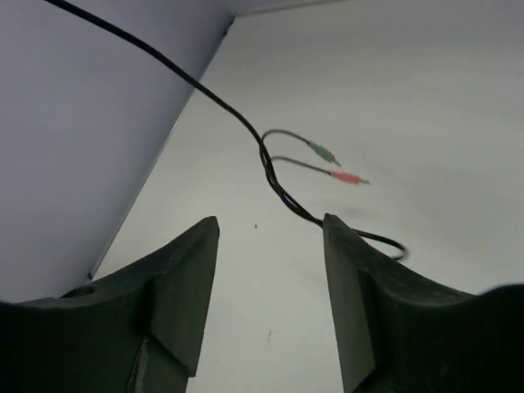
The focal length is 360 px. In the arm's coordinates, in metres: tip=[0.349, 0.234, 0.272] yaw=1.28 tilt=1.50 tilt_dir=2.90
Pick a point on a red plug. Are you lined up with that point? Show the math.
Red plug: pixel (346, 177)
Where the gripper would land, going straight down: (435, 330)
Offset right in the image: about -0.060 m
Offset up in the image: about 0.184 m
Image right, in the arm's axes = (cos(yaw), sin(yaw)) = (cos(1.28), sin(1.28)) = (0.287, 0.958)
Image up, in the arm's axes = (-sin(yaw), cos(yaw)) = (-0.958, 0.287)
Move = offset right * image right + offset up * image up = -0.060 * (0.287, 0.958) + 0.184 * (-0.958, 0.287) = (-0.193, -0.005) m
Goal = tip + move = (0.349, 0.234) + (-0.193, -0.005) = (0.156, 0.229) m
Length of the move = sqrt((-0.193)^2 + (-0.005)^2) = 0.193 m
Lined up (within 0.02 m)? 0.193 >= 0.02, so no
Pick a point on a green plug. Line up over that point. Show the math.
Green plug: pixel (322, 152)
Where the gripper would land, going straight down: (435, 330)
Offset right in the image: about -0.088 m
Offset up in the image: about 0.235 m
Image right, in the arm's axes = (cos(yaw), sin(yaw)) = (cos(1.28), sin(1.28)) = (0.287, 0.958)
Image up, in the arm's axes = (-sin(yaw), cos(yaw)) = (-0.958, 0.287)
Move = offset right * image right + offset up * image up = -0.088 * (0.287, 0.958) + 0.235 * (-0.958, 0.287) = (-0.250, -0.017) m
Goal = tip + move = (0.349, 0.234) + (-0.250, -0.017) = (0.099, 0.217) m
Length of the move = sqrt((-0.250)^2 + (-0.017)^2) = 0.251 m
Lined up before the move (within 0.02 m)? 0.251 >= 0.02, so no
